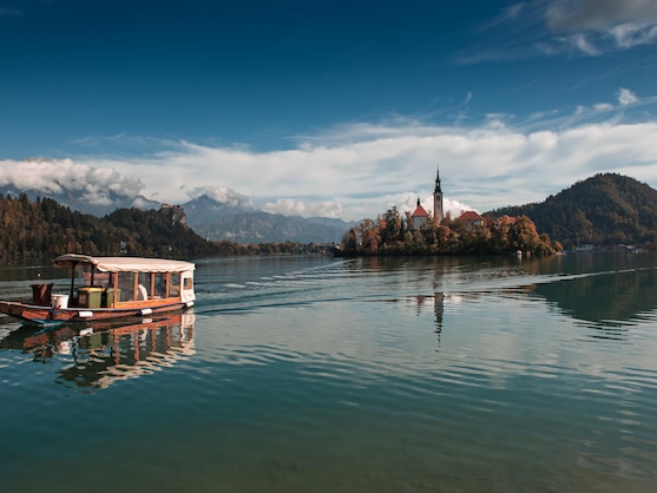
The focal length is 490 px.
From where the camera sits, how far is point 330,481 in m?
11.8

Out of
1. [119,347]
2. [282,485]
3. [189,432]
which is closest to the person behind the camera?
[282,485]

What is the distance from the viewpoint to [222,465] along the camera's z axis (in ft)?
41.7

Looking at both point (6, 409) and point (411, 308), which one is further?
point (411, 308)

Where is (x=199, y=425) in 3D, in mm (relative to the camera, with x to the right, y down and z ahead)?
(-4120, 5727, 15520)

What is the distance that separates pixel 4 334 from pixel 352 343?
23.3 meters

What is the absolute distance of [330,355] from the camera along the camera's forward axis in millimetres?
25185

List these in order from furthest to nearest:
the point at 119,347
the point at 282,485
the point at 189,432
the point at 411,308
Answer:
the point at 411,308, the point at 119,347, the point at 189,432, the point at 282,485

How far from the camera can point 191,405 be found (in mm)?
17418

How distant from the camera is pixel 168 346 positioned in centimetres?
2823

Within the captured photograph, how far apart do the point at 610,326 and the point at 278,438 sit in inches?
1126

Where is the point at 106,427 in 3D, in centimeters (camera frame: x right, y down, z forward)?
(-713, 583, 1549)

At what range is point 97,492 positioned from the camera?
37.3 feet

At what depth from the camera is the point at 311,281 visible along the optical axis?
254 ft

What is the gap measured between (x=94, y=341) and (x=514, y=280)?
64019mm

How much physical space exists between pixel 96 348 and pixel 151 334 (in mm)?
4715

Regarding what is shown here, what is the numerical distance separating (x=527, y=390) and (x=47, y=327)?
31767 millimetres

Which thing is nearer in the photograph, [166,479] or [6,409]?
[166,479]

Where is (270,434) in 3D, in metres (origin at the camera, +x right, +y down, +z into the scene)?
(-1.75, 5.69, 14.72)

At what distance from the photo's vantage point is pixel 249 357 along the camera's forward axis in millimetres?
24870

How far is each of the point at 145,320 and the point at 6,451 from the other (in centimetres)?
2497

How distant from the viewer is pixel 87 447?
45.7ft

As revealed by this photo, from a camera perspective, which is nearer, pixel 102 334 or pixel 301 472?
pixel 301 472
